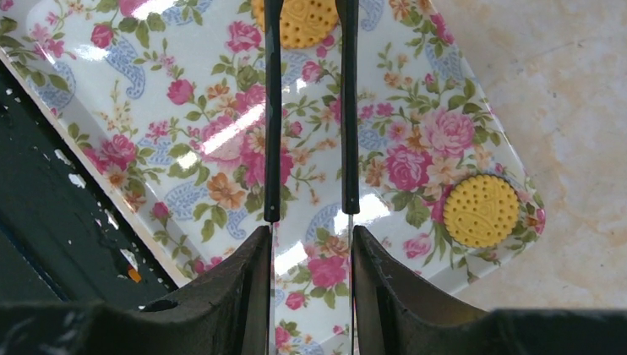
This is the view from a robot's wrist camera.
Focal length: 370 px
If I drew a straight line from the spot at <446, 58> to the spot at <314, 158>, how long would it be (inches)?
3.9 inches
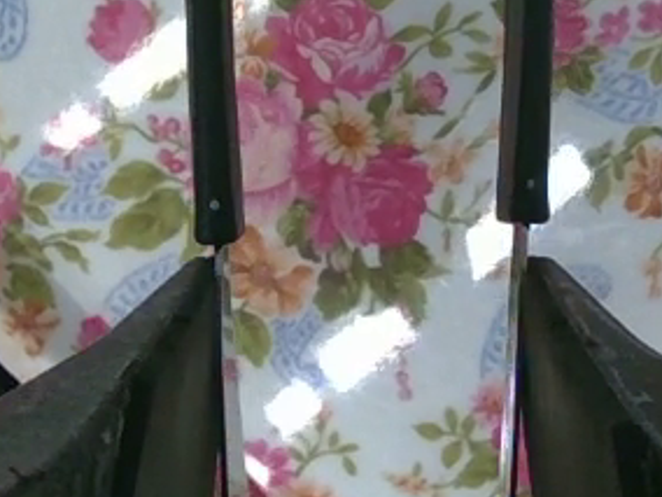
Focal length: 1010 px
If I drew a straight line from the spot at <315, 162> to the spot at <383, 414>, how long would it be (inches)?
2.6 inches
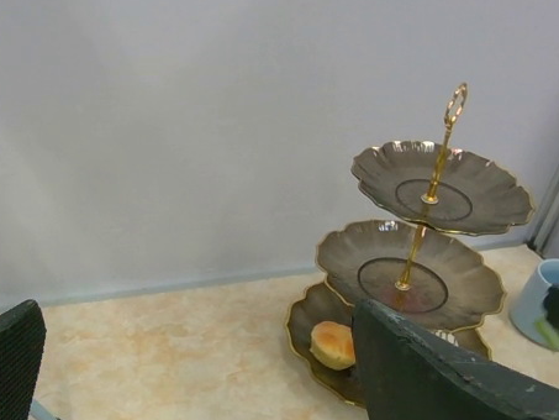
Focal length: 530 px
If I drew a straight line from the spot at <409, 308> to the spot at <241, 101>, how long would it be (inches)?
12.7 inches
